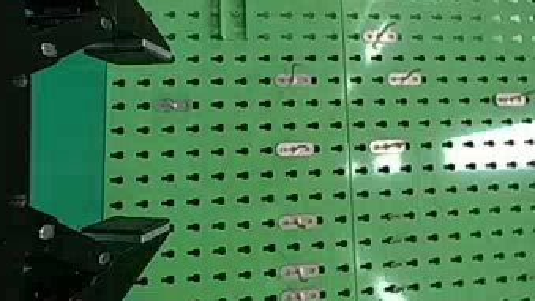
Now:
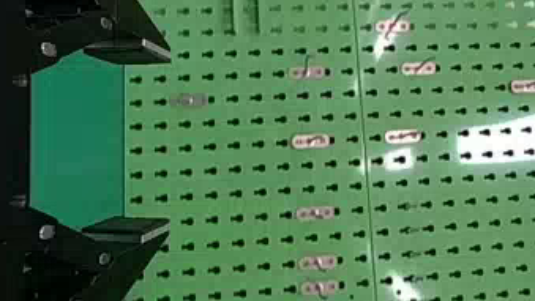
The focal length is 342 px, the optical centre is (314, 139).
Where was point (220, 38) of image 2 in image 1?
[206, 43]
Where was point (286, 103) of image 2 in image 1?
[271, 110]
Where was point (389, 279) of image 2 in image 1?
[370, 289]
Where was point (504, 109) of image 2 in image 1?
[488, 122]
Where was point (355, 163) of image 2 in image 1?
[340, 172]
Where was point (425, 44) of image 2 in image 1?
[412, 55]
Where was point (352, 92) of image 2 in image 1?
[339, 100]
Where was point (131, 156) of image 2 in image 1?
[112, 161]
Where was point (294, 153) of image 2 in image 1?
[278, 161]
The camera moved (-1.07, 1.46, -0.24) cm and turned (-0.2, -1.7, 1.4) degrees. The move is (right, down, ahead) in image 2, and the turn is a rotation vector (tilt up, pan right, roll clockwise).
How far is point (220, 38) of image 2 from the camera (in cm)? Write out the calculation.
Match in image 1: (206, 43)
Lens distortion: small
With the camera's turn undone = (206, 43) rotated by (0.2, 1.7, -1.4) degrees = (215, 45)
Parallax in y = 45 - 38 = 7 px, too small to triangulate
Depth: about 72.7 cm
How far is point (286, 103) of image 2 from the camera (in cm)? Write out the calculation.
Match in image 1: (271, 110)
Lens distortion: small
With the camera's turn undone = (271, 110) rotated by (0.2, 1.7, -1.4) degrees = (281, 110)
Parallax in y = 110 - 103 = 7 px, too small to triangulate
Depth: about 71.9 cm
